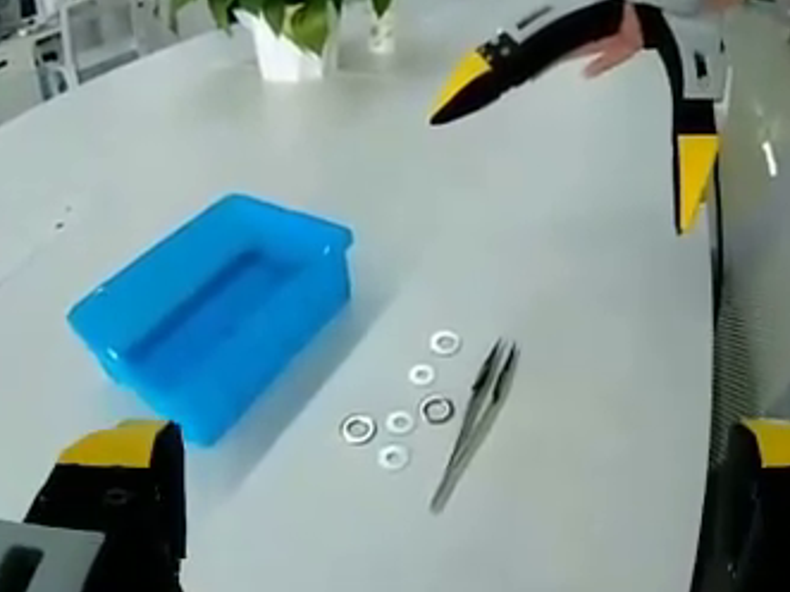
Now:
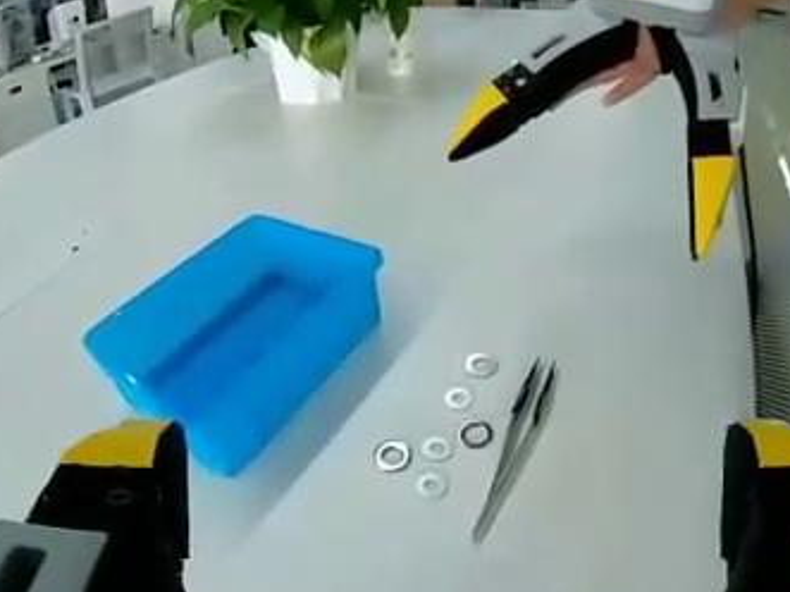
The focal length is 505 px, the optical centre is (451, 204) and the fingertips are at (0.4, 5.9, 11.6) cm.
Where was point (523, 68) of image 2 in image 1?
[508, 37]
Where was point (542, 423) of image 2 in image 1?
[502, 401]
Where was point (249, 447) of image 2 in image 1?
[224, 418]
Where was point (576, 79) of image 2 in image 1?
[559, 51]
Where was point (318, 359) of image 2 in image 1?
[289, 334]
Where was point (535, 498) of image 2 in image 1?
[493, 473]
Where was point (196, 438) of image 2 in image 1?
[178, 412]
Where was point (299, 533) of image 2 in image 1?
[270, 502]
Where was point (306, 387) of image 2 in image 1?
[278, 362]
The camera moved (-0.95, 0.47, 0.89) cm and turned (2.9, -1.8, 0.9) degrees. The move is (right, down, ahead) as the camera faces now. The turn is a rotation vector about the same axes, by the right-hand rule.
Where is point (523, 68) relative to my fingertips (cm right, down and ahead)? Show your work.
In image 1: (508, 37)
Lens distortion: small
Corrected for the turn = (508, 37) rotated by (-2.9, 1.8, -0.9) degrees = (521, 63)
Parallax in y = 63 − 68 = -5 px, too small to triangulate
Depth ≈ 29.0 cm
Right of the camera ≈ 4.3 cm
Down from the camera ≈ -8.1 cm
From the fingertips = (right, down, depth) − fingertips = (4.3, -8.1, 29.0) − (0.4, 5.9, 11.6) = (3.9, -14.0, 17.4) cm
Is that point where the fingertips would close? no
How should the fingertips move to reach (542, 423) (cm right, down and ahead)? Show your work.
In image 1: (502, 401)
Lens distortion: too large to triangulate
Depth ≈ 25.3 cm
Right of the camera ≈ 5.0 cm
Down from the camera ≈ 11.9 cm
From the fingertips = (right, down, depth) − fingertips = (5.0, 11.9, 25.3) − (0.4, 5.9, 11.6) = (4.6, 6.0, 13.7) cm
Is that point where the fingertips would close? no
